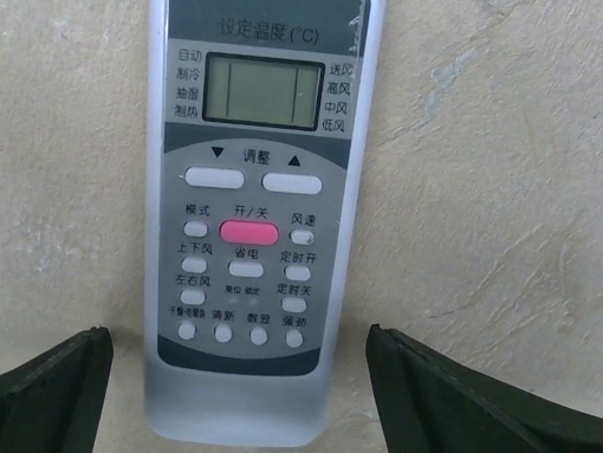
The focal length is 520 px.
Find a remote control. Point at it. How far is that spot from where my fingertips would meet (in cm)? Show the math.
Where the fingertips would meet: at (239, 335), depth ≈ 14.8 cm
Remote control: at (266, 18), depth ≈ 11.6 cm
Ahead = object depth − fingertip depth = 11.6 − 14.8 = -3.2 cm
Right of the fingertips ≈ 0.7 cm
Down from the fingertips ≈ -7.7 cm
Straight-line distance = √(ahead² + right² + down²) = √((-3.2)² + 0.7² + (-7.7)²) = 8.4 cm
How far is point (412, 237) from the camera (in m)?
0.15
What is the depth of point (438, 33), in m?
0.13
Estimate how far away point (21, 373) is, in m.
0.10
